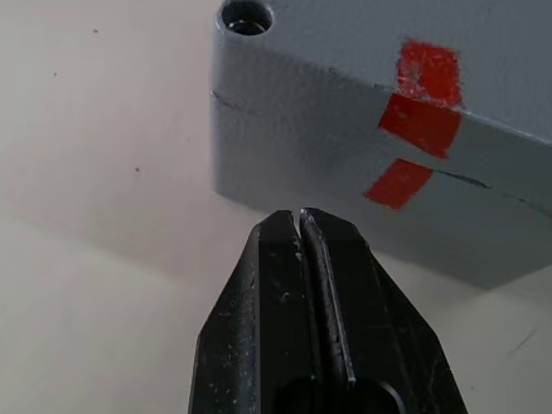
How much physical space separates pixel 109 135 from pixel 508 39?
9.5cm

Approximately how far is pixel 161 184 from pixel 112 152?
1.6 cm

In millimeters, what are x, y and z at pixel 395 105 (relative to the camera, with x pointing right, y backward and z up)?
(18, -76, 15)

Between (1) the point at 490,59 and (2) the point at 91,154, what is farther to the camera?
(2) the point at 91,154

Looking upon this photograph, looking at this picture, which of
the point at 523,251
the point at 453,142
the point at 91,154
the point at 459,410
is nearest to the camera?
the point at 459,410

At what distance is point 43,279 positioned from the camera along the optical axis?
0.113 m

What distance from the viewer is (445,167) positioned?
8.6 cm

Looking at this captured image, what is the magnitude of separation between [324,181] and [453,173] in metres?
0.023

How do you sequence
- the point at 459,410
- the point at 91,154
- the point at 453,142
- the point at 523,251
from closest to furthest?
the point at 459,410, the point at 453,142, the point at 523,251, the point at 91,154

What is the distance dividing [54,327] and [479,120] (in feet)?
0.314

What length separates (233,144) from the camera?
9.9cm

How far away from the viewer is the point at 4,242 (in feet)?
0.379

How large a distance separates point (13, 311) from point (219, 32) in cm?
8.0

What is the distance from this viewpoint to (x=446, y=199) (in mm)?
95

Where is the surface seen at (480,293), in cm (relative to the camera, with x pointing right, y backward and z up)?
(5.0, -12.6, -2.1)

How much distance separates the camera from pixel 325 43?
0.075m

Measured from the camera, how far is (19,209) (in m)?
0.118

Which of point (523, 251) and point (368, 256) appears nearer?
point (368, 256)

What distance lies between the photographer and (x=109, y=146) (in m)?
0.127

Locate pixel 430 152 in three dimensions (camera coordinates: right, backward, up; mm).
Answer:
(26, -84, 9)

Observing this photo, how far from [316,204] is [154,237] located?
1.63 inches

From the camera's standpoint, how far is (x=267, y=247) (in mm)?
80
